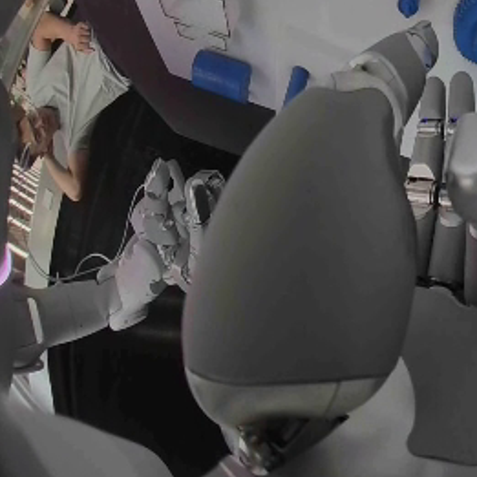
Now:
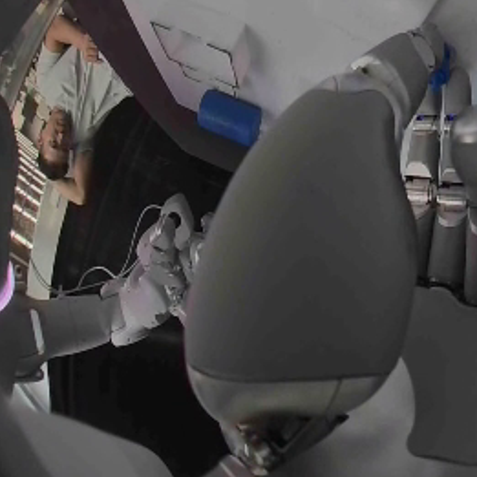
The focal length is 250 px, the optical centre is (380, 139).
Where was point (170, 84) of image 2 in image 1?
[164, 52]
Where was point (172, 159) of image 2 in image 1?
[163, 149]
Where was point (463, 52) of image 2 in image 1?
out of view
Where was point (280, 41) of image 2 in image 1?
out of view
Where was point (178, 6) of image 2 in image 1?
out of view
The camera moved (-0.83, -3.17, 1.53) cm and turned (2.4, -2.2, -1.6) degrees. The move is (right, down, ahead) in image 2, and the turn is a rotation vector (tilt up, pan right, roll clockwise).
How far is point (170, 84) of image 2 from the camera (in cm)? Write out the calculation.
In image 1: (164, 52)
Lens distortion: too large to triangulate
Depth ≈ 22.5 cm
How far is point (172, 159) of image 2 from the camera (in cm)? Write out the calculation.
In image 1: (163, 149)
Lens distortion: too large to triangulate
Depth ≈ 101.4 cm
